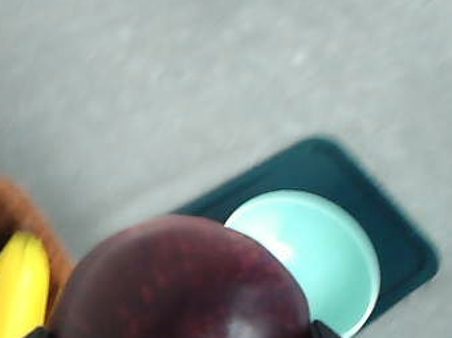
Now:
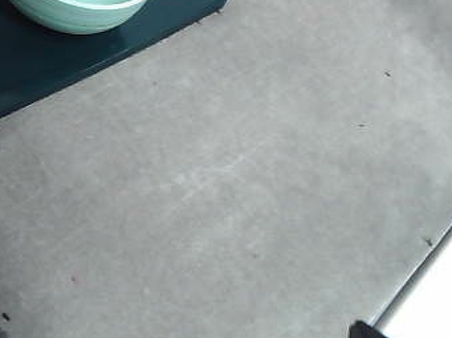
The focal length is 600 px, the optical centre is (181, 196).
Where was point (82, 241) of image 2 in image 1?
out of view
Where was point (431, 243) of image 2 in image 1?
out of view
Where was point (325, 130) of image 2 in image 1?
out of view
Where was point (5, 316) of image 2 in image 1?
out of view
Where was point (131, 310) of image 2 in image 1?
out of view
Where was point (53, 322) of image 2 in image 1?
out of view
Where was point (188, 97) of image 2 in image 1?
out of view
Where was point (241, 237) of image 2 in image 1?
out of view
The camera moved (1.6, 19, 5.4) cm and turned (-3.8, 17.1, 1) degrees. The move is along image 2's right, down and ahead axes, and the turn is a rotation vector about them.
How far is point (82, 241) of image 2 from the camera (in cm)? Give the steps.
In image 1: out of view, so can't triangulate
Depth by eye ~ 36.4 cm
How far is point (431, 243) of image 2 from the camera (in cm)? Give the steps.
In image 1: out of view, so can't triangulate
Depth by eye ~ 47.1 cm
